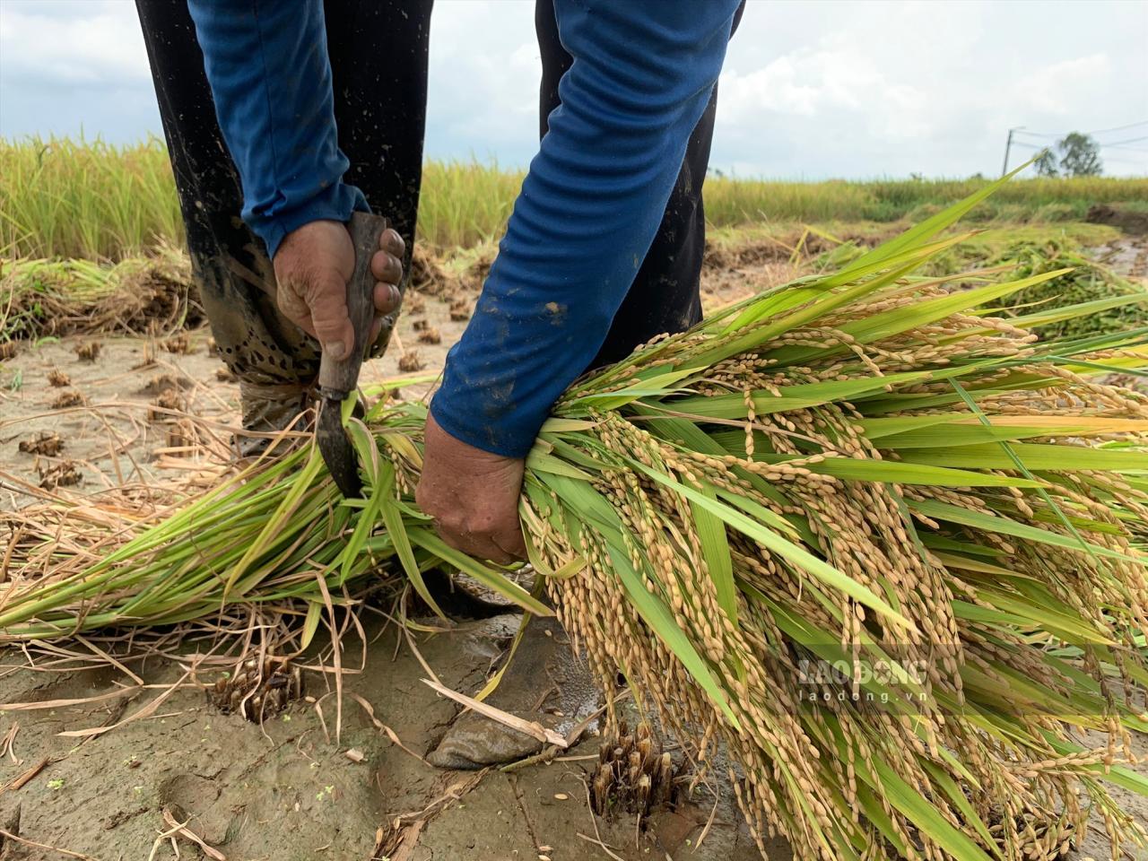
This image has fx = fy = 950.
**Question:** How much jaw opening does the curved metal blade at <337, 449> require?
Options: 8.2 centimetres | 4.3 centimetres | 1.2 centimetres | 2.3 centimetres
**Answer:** 2.3 centimetres

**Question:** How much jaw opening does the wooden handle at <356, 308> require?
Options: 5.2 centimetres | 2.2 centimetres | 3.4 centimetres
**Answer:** 3.4 centimetres

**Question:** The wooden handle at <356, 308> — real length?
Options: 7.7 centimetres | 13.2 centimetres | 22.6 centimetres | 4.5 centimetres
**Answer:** 13.2 centimetres

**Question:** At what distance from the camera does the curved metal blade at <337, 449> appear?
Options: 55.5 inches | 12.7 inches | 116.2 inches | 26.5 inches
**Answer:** 26.5 inches

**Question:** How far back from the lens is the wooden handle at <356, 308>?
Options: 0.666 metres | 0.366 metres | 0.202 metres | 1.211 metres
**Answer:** 0.666 metres

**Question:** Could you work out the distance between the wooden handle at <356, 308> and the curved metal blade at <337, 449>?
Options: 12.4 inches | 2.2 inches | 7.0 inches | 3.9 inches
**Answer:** 3.9 inches

